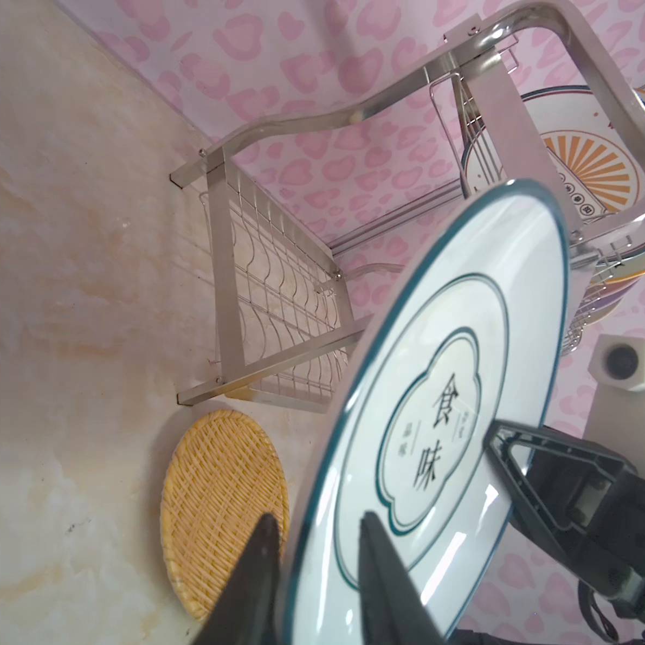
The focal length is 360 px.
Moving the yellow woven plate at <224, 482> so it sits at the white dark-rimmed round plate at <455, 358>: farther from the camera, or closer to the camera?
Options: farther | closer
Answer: closer
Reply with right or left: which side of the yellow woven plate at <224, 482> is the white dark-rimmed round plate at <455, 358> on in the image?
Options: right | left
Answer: right
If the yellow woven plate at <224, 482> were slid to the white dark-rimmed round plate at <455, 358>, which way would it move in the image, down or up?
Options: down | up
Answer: up
